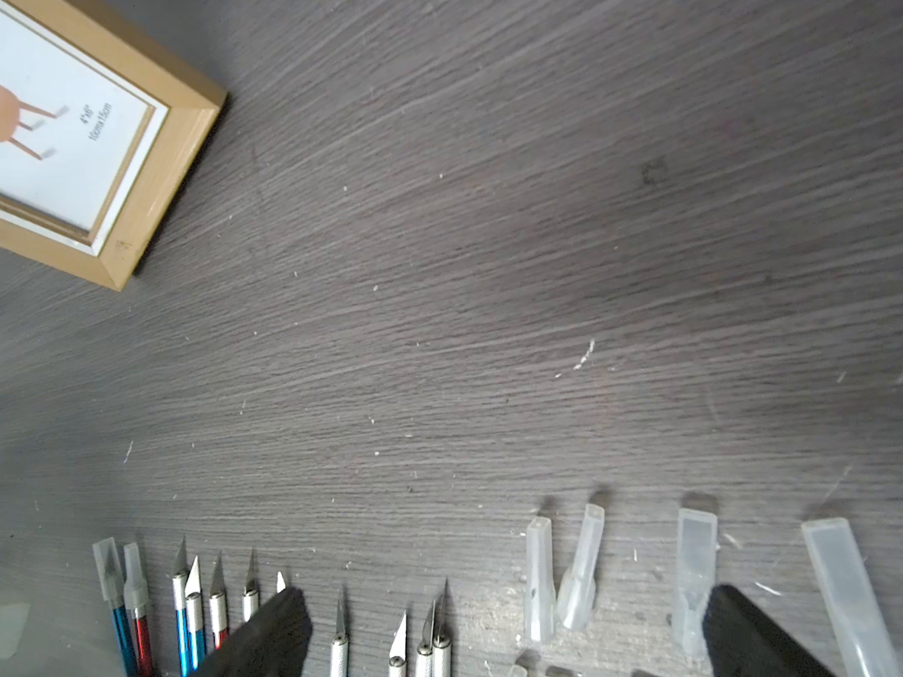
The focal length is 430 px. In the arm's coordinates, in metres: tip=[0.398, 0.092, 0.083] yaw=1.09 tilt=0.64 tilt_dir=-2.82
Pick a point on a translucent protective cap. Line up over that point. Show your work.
Translucent protective cap: pixel (863, 637)
Where the gripper would land: (608, 504)
Error right in the image ~ 0.076 m
Error up in the image ~ -0.024 m
Image right, in the arm's axes = (cos(yaw), sin(yaw)) = (cos(1.09), sin(1.09)) = (0.462, 0.887)
Image up, in the arm's axes = (-sin(yaw), cos(yaw)) = (-0.887, 0.462)
Move = error right * image right + error up * image up = 0.076 * (0.462, 0.887) + (-0.024) * (-0.887, 0.462) = (0.056, 0.056) m
Goal = tip + move = (0.398, 0.092) + (0.056, 0.056) = (0.454, 0.148) m
Distance to move = sqrt(0.056**2 + 0.056**2) = 0.079 m
Already lined up (within 0.02 m)? 0.079 >= 0.02, so no
